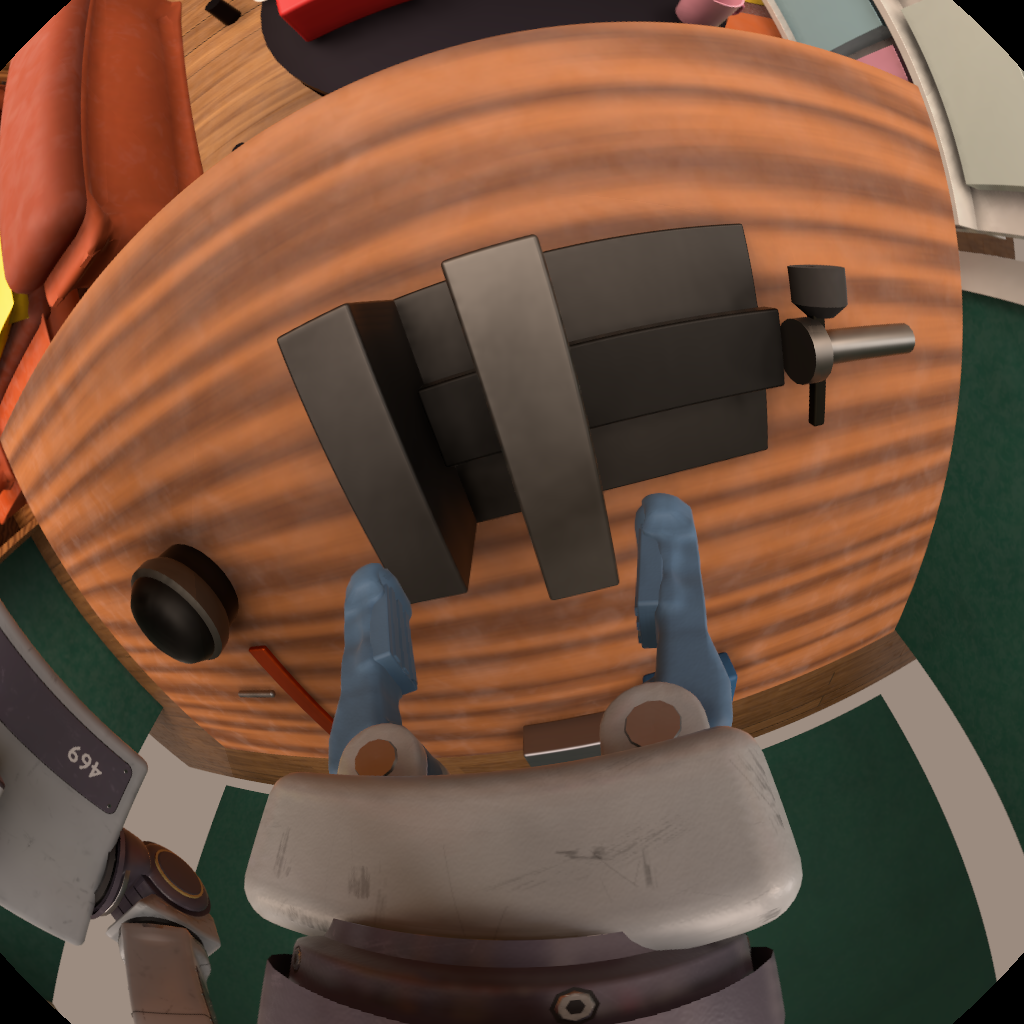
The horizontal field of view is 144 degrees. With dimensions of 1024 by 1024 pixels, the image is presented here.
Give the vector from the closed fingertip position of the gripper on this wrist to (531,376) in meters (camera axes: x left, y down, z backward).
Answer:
(-0.006, -0.063, -0.018)

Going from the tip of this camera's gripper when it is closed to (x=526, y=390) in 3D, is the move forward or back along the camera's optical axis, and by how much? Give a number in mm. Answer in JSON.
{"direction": "forward", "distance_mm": 21}

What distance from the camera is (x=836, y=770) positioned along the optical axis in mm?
1822

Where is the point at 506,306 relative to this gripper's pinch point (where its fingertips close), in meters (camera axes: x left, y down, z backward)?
(0.003, -0.085, -0.006)

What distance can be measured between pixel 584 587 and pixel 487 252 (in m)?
0.15

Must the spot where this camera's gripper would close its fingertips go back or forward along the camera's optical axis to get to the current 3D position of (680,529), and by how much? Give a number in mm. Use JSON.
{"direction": "back", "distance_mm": 26}

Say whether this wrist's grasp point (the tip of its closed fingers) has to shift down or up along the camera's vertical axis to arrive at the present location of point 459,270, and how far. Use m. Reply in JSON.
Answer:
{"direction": "up", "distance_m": 0.096}

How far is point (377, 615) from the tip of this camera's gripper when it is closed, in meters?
0.04

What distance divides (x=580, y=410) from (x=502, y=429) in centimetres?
3.0

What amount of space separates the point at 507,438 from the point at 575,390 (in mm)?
31

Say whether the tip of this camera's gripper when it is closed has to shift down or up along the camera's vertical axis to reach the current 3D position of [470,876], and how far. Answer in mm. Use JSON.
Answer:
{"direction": "down", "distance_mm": 26}

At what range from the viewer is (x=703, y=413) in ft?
0.80

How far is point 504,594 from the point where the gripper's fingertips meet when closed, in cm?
22.7

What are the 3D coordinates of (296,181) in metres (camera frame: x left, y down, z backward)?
(0.141, -0.216, -0.177)

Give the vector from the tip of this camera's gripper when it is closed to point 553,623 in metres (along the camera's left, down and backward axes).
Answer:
(-0.037, 0.087, -0.237)

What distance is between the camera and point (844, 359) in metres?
0.17

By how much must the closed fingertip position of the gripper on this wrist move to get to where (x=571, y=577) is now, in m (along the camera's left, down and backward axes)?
(-0.027, 0.016, -0.064)

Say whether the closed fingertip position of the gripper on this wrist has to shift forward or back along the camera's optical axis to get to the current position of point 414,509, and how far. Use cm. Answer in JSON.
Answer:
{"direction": "forward", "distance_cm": 7.2}

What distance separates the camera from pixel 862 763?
1.75m

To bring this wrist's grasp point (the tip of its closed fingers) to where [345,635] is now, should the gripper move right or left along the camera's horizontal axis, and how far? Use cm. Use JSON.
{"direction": "left", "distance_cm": 4.6}
